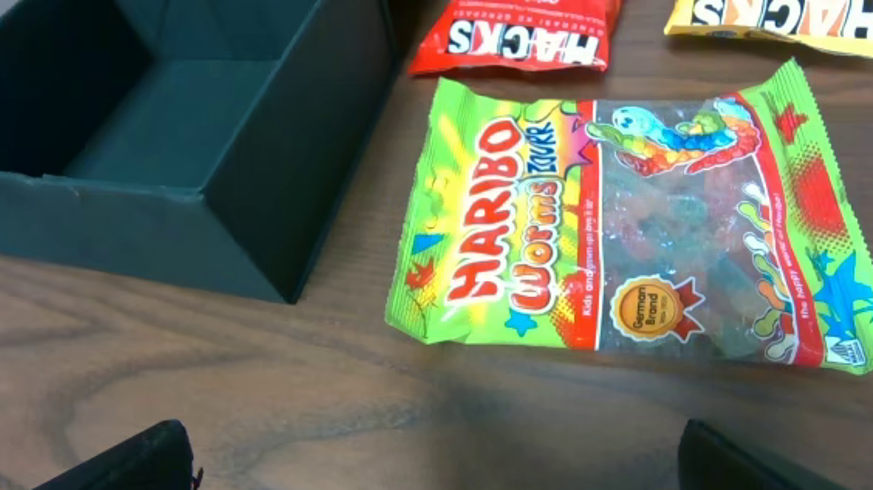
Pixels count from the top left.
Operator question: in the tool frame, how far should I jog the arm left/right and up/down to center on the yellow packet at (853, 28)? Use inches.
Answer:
8.3 right and 3.2 up
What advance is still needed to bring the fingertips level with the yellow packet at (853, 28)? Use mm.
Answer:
207
